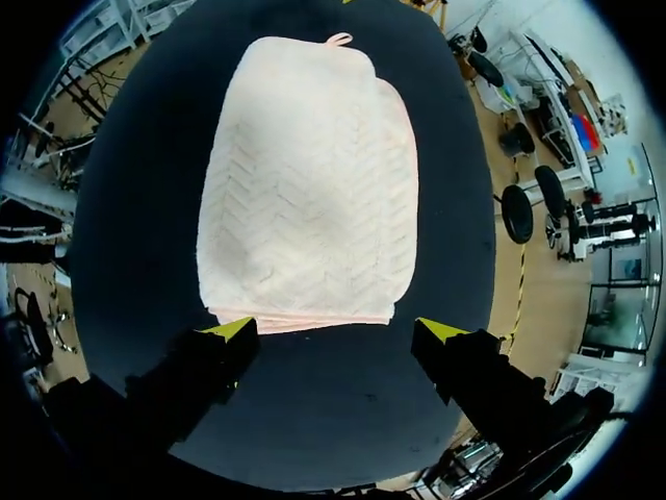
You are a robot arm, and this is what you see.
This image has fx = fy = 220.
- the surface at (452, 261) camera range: 10.0 in.
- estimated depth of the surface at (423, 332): 3.7 in.
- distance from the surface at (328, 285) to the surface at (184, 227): 6.5 in.
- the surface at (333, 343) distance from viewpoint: 8.6 in.
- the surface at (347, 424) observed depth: 8.5 in.
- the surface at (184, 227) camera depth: 7.6 in.
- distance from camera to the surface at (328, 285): 7.9 in.
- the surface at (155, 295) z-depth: 7.1 in.
